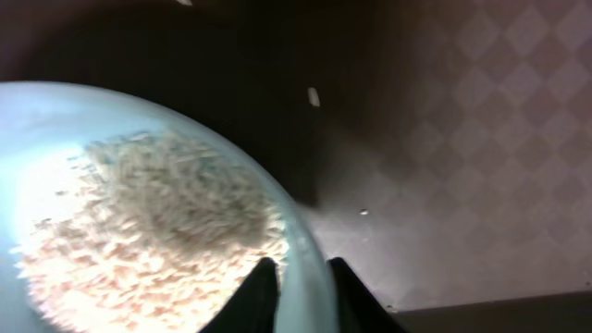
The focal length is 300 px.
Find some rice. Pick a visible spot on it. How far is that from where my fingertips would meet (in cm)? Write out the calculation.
Where the fingertips would meet: at (295, 273), depth: about 9.5 cm
Rice: at (136, 264), depth: about 10.4 cm
Ahead = object depth - fingertip depth = 10.4 - 9.5 = 0.9 cm
Right of the fingertips: about -5.5 cm
Down from the fingertips: about 0.0 cm
Total distance = sqrt(ahead^2 + right^2 + down^2) = sqrt(0.9^2 + (-5.5)^2 + 0.0^2) = 5.6 cm
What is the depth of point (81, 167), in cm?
9.7
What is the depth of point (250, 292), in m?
0.074
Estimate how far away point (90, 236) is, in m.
0.102
